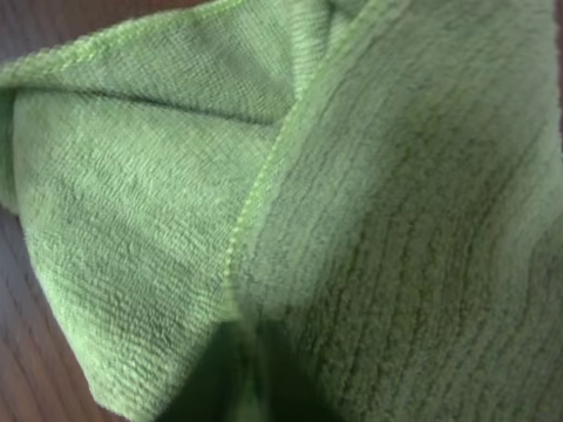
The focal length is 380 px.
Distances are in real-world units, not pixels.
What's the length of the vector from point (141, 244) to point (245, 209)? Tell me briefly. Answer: Around 3.2 centimeters.
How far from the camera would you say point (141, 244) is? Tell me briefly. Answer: Somewhere near 10.8 centimeters.
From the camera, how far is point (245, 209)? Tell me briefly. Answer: Roughly 11.2 centimeters.
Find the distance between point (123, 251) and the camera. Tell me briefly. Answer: Somewhere near 10.6 centimeters.
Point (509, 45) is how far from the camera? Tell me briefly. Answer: That's 12.1 centimeters.
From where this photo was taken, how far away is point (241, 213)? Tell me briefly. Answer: About 11.2 centimeters.
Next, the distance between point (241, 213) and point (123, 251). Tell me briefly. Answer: It's about 3.6 centimeters.
